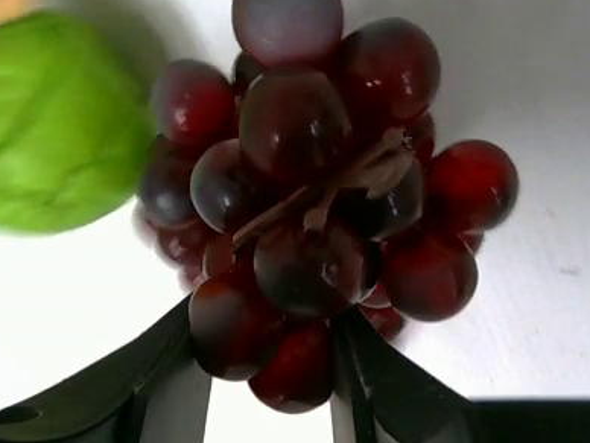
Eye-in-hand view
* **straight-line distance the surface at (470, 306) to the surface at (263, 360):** 132 mm.
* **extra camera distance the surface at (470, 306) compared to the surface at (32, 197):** 55 mm.
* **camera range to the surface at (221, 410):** 328 mm.
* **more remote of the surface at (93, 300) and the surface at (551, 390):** The surface at (93, 300).
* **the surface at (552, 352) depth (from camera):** 231 mm.
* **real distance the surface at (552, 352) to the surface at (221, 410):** 180 mm.
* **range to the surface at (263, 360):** 121 mm.
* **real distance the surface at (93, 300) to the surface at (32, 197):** 141 mm.
